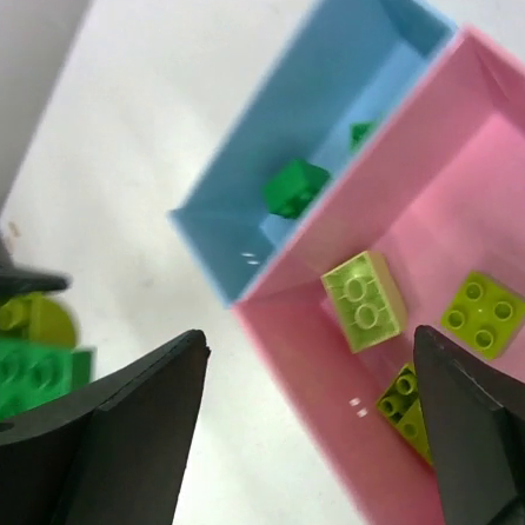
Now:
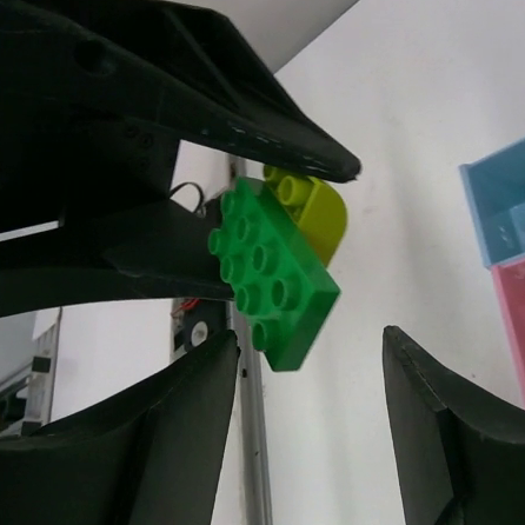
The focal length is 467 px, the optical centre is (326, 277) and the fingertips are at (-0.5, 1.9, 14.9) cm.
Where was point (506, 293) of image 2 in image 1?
[255, 326]
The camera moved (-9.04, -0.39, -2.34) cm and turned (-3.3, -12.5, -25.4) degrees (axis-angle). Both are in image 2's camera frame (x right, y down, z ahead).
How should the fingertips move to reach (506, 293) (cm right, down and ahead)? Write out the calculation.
Match in image 1: (255, 326)
Lens distortion: small
Corrected for the turn = (255, 326) rotated by (3.3, 12.5, 25.4) degrees = (346, 287)
Shift in x = 346 - 506 = -160 px
Pixels from centre = 346 - 326 = 20 px
Depth = (focal length × move right - pixels from centre × move ahead) / shift = (467 × (-9.04) - 20 × (-2.34)) / (-160) = (-4221.68 - (-46.8)) / (-160) = -4174.88 / (-160) = 26.1 cm
Right of the camera = (x - centre x) × depth / focal length = (506 - 326) × 26.1 / 467 = 10.1 cm
Down from the camera = (y - centre y) × depth / focal length = (293 - 277) × 26.1 / 467 = 0.9 cm
Offset = (right, down, depth) - fingertips = (10.1, 0.9, 26.1) - (-0.5, 1.9, 14.9) = (10.6, -1.0, 11.2) cm
Between the fingers? no
